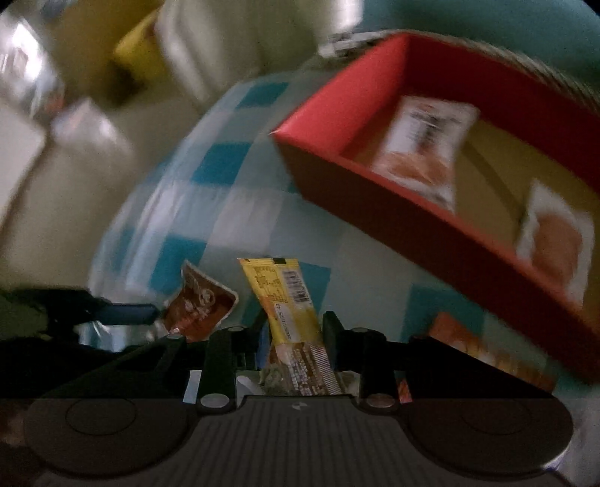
yellow snack packet visible?
Answer:
yes
Compute the depth of the point at (379,91) in camera coordinates.
Answer:
219 mm
Which object has the greater depth, the point at (411,439) or the point at (395,97)?
Answer:
the point at (395,97)
Give the pixel coordinates of a red box.
Answer:
(413,225)
